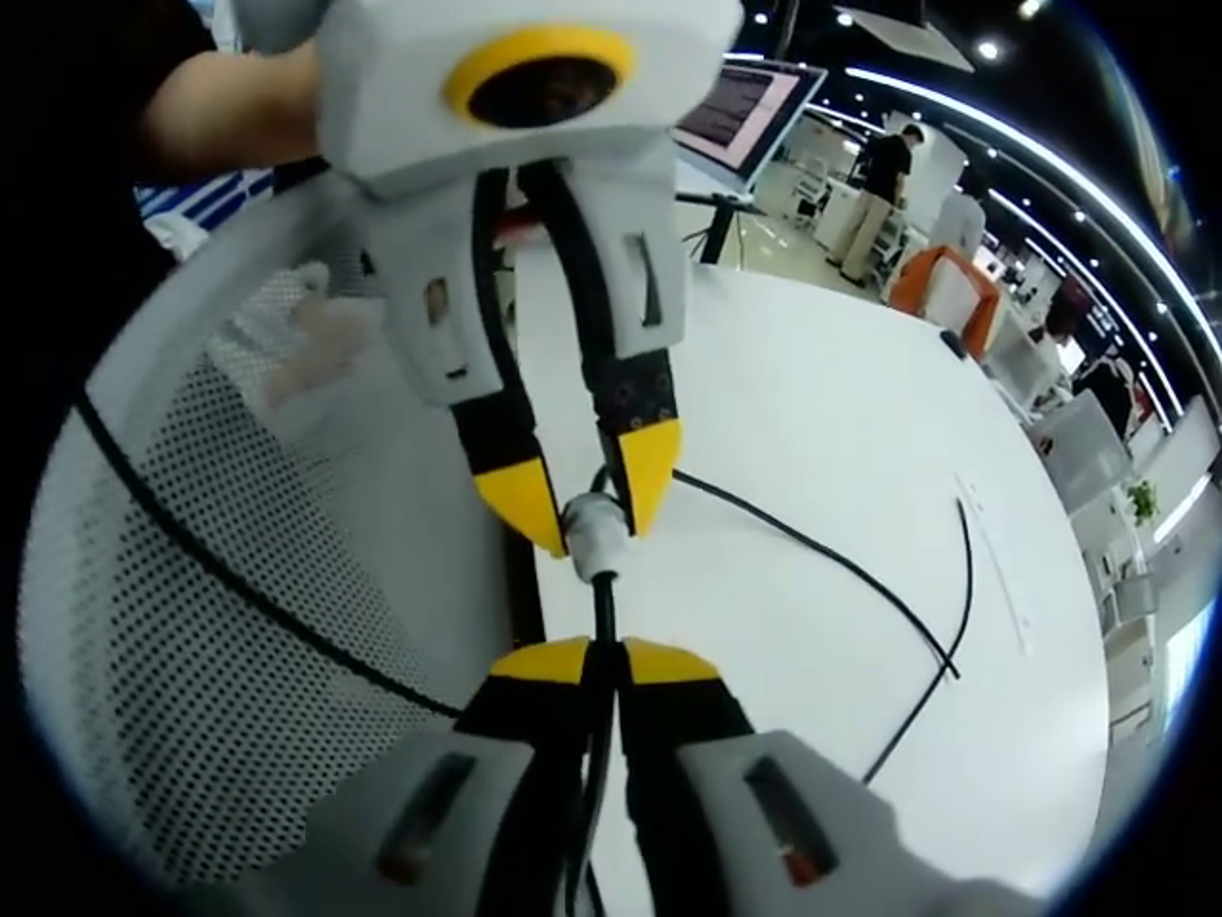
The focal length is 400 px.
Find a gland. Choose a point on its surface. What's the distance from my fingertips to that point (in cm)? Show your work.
Where the fingertips would meet: at (622, 646), depth: about 12.5 cm
Gland: at (590, 528), depth: about 12.6 cm
Forward = object depth - fingertip depth = 12.6 - 12.5 = 0.1 cm
Right of the fingertips: about -1.0 cm
Down from the fingertips: about -4.1 cm
Total distance = sqrt(forward^2 + right^2 + down^2) = sqrt(0.1^2 + (-1.0)^2 + (-4.1)^2) = 4.2 cm
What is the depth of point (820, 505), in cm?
34.1
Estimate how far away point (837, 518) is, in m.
0.335
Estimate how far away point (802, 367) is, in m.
0.472
